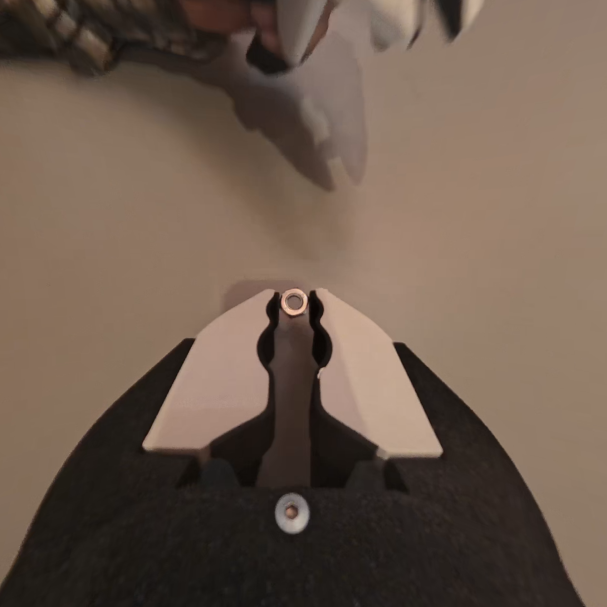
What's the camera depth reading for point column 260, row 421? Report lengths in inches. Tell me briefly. Its depth is about 2.7 inches.
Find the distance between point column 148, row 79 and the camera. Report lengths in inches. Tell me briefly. Around 8.2 inches.
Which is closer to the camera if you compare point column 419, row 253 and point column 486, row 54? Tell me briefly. Point column 419, row 253 is in front.
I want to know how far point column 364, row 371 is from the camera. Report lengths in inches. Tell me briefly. About 3.3 inches from the camera.
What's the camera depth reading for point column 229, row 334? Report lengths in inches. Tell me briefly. About 3.7 inches from the camera.
